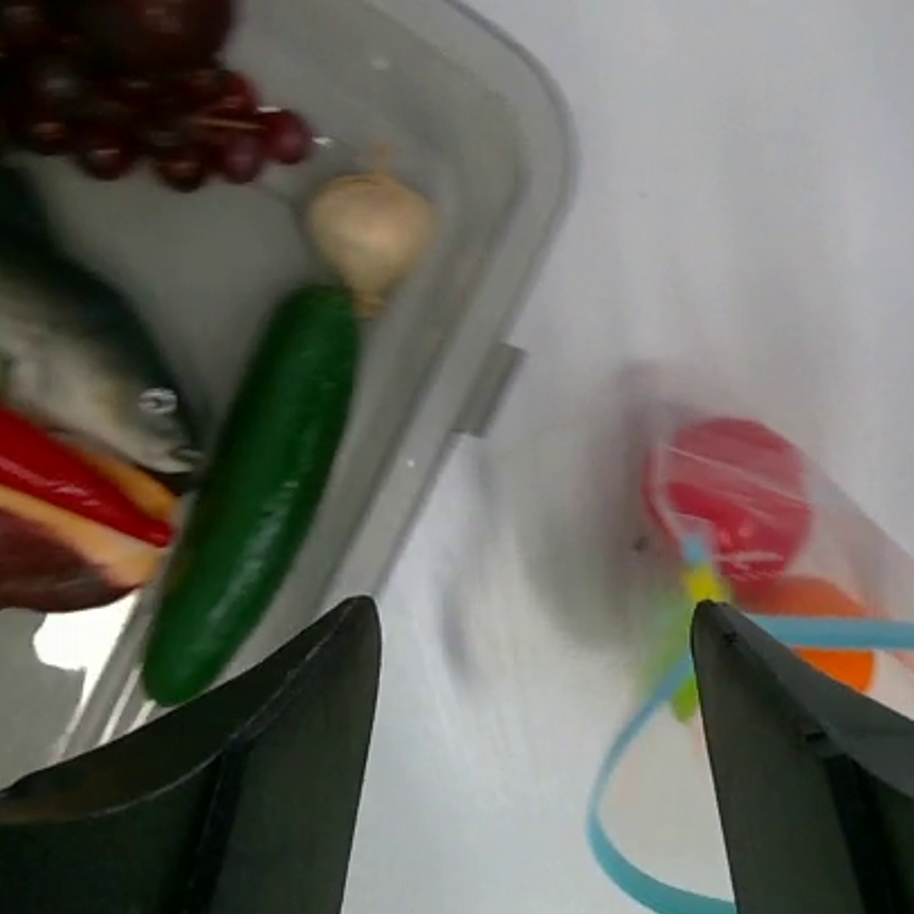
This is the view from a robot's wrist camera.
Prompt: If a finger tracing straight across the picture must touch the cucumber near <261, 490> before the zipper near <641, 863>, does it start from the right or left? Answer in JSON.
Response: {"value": "left"}

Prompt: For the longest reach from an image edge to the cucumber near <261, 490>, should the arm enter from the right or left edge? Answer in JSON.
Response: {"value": "right"}

